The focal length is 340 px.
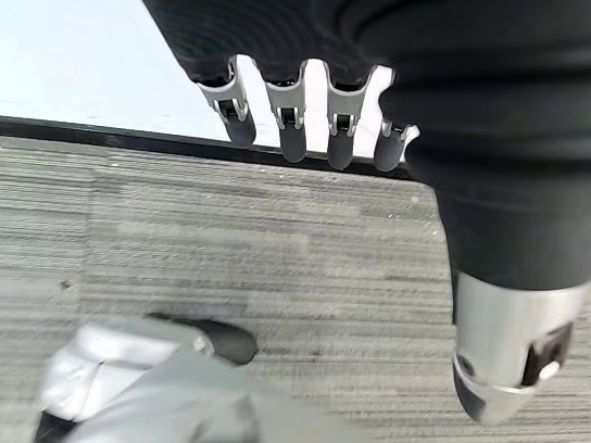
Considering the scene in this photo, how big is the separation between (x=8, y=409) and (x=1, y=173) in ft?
1.17

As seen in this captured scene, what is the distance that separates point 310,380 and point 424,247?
31.0cm

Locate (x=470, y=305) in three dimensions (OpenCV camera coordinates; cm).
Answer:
(3.9, 1.9, 7.3)

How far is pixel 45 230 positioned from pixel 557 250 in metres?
0.66

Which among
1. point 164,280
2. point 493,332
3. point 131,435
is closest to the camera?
point 493,332

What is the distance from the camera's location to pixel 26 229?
1.812 feet

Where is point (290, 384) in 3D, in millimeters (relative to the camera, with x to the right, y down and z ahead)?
(-8, 269, 545)

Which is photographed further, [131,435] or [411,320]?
[411,320]

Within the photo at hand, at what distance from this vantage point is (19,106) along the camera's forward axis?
523 millimetres

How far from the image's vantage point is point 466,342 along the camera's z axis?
0.08 metres

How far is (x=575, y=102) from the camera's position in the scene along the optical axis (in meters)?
0.05

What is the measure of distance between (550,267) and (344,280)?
535mm

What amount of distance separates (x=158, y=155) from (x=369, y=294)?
42.9cm

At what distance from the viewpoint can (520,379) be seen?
0.07 meters

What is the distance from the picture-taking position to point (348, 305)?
57.7cm

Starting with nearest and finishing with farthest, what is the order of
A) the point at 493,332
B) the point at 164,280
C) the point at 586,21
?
1. the point at 586,21
2. the point at 493,332
3. the point at 164,280

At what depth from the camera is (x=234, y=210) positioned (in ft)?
1.93

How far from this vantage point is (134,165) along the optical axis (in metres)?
0.58

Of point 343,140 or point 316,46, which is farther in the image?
point 343,140

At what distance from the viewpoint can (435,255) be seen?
61.0 cm

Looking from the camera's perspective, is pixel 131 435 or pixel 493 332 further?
pixel 131 435

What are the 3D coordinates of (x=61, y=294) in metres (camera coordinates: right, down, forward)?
(-0.356, 0.113, 0.539)

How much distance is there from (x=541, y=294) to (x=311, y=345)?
0.53 meters
